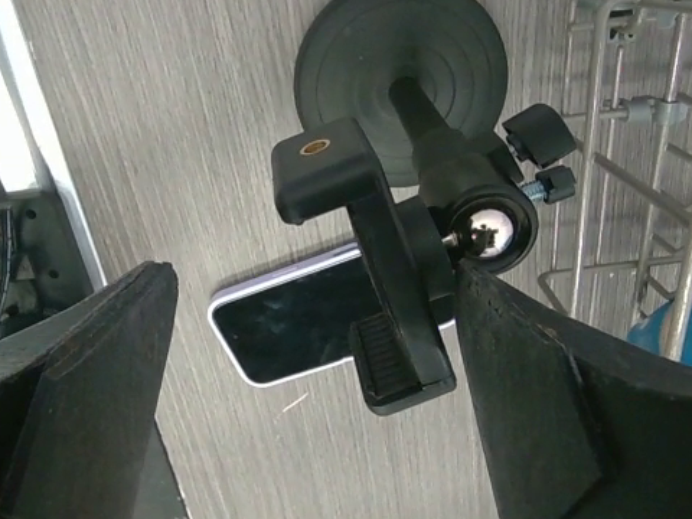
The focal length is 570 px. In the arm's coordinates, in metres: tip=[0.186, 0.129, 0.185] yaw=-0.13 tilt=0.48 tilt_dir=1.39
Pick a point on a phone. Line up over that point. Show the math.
Phone: at (281, 323)
Going straight down, the gripper lands at: (306, 120)
Gap right in the image ≈ -0.016 m
Gap up in the image ≈ -0.129 m
Image right, in the arm's axes = (cos(yaw), sin(yaw)) = (cos(-0.13), sin(-0.13)) = (0.992, -0.130)
Image up, in the arm's axes = (-sin(yaw), cos(yaw)) = (0.130, 0.992)
Move = gap right × image right + gap up × image up = -0.016 × (0.992, -0.130) + (-0.129) × (0.130, 0.992) = (-0.033, -0.126) m
Target = tip + move = (0.186, 0.129) + (-0.033, -0.126) = (0.153, 0.003) m
Distance to move = √((-0.033)² + (-0.126)²) = 0.130 m
Lined up before the move (within 0.02 m)? 0.130 ≥ 0.02, so no
